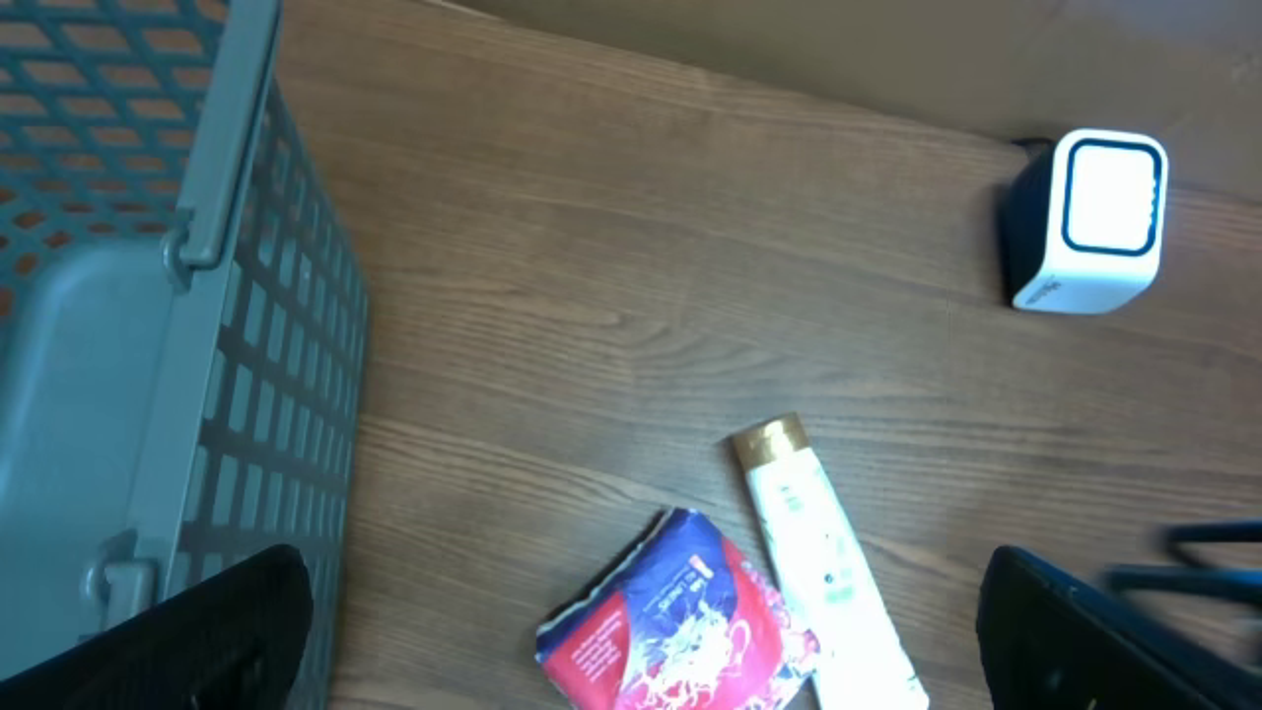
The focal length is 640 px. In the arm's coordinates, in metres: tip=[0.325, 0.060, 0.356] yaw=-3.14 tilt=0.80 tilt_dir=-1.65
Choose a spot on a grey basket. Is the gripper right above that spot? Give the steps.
Grey basket: pixel (186, 298)
Where the gripper would land: (585, 581)
Gap right in the picture ~ -0.139 m
Gap up in the picture ~ 0.086 m
Picture right, in the arm's axes = (cos(yaw), sin(yaw)) = (cos(-3.14), sin(-3.14)) = (-1.000, -0.002)
Picture up, in the arm's axes = (-sin(yaw), cos(yaw)) = (0.002, -1.000)
Move = gap right * picture right + gap up * picture up = -0.139 * (-1.000, -0.002) + 0.086 * (0.002, -1.000) = (0.139, -0.086) m
New position = tip + move = (0.325, 0.060) + (0.139, -0.086) = (0.464, -0.026) m
Distance to move = sqrt(0.139**2 + (-0.086)**2) = 0.163 m
Lined up (within 0.02 m)? 0.163 >= 0.02, so no
